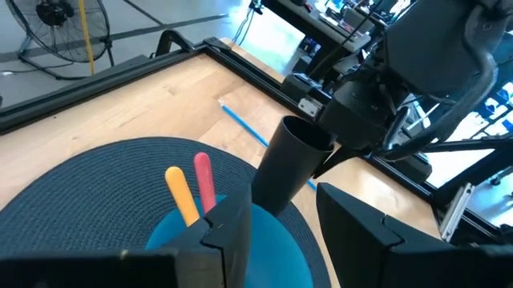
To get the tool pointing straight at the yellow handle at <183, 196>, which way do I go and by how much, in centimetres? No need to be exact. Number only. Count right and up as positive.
-8, -7
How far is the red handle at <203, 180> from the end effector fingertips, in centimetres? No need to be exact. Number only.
17
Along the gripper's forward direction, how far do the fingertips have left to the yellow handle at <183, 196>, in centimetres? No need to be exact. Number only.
12
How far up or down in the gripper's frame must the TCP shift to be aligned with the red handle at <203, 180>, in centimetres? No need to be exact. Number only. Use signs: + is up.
-7
